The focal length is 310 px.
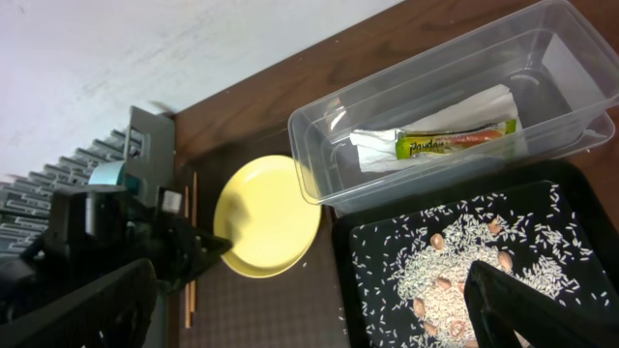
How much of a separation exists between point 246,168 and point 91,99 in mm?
350

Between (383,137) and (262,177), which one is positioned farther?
(262,177)

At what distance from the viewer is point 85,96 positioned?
1.950 ft

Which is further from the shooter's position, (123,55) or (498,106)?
(123,55)

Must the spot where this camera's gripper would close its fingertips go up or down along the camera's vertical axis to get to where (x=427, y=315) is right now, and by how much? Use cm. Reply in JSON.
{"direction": "down", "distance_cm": 12.6}

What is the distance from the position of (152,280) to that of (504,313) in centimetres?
9.8

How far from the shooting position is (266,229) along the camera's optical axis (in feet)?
1.572

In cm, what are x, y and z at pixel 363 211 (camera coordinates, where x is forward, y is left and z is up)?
(41.1, -7.4, -5.0)

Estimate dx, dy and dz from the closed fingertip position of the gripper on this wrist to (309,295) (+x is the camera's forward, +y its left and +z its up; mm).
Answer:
(323, -3, -128)

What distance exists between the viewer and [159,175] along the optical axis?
583mm

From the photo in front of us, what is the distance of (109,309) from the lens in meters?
0.075

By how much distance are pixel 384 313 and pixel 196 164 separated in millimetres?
415

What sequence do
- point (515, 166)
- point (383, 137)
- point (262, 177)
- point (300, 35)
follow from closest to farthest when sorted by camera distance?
point (515, 166)
point (383, 137)
point (262, 177)
point (300, 35)

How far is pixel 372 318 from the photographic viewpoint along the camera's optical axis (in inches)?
14.81

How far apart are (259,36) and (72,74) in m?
0.337

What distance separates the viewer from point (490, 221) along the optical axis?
35.5cm

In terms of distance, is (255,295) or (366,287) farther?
(255,295)

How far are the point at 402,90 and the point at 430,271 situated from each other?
231mm

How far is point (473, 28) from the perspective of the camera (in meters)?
0.448

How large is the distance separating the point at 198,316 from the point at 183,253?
0.148 metres

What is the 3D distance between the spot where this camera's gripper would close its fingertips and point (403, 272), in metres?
0.318

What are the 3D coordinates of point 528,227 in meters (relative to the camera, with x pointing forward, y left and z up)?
(0.338, -0.241, -0.060)

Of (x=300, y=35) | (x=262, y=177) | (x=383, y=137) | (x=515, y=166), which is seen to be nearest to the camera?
(x=515, y=166)

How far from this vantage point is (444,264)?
14.19 inches

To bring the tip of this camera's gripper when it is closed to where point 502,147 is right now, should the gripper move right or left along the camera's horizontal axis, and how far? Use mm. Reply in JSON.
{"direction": "right", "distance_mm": 199}

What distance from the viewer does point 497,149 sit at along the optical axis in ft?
1.044

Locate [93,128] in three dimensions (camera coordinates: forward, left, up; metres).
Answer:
(0.674, 0.462, 0.097)
